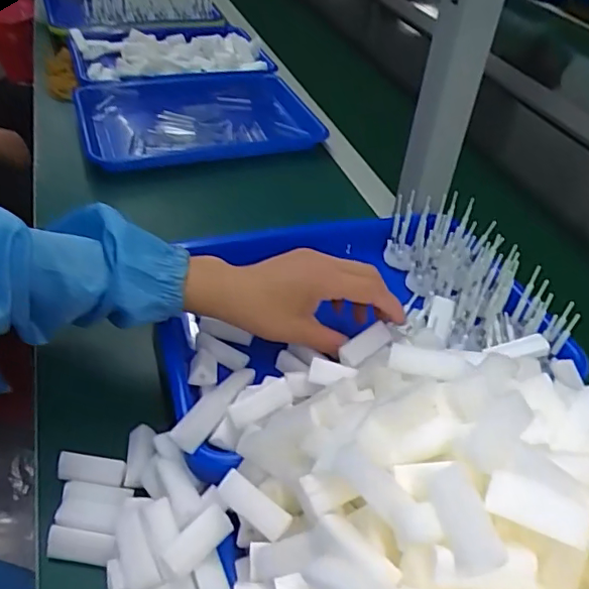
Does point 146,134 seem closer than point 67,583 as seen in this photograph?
No

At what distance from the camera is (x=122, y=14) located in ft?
3.70

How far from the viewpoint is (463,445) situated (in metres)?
0.29

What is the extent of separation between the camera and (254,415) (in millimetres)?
371

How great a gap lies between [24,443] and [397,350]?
3.097 feet

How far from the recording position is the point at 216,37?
1104 mm

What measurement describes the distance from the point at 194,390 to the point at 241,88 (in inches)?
25.15

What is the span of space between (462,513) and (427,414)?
0.213 ft

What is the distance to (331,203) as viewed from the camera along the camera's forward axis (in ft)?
2.51

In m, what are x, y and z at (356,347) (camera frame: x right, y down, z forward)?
(0.047, 0.040, 0.434)

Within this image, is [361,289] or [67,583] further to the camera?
[361,289]

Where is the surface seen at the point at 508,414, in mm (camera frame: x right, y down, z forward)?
(113, 63, 300)

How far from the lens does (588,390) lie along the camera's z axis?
1.089ft

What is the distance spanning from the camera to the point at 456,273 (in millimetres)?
558

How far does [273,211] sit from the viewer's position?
2.564ft

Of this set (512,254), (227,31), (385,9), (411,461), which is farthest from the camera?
(385,9)

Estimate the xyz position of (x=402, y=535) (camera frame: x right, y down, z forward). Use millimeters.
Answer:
(52, 115, 271)

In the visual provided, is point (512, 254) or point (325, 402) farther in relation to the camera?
point (512, 254)

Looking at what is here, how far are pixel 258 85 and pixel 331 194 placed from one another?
0.937 ft

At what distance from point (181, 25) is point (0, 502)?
907mm

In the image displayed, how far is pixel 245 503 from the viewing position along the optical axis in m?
0.33

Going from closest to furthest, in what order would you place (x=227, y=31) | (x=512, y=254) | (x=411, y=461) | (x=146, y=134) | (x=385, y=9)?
(x=411, y=461) < (x=512, y=254) < (x=146, y=134) < (x=227, y=31) < (x=385, y=9)

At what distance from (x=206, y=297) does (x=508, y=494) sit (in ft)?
0.87
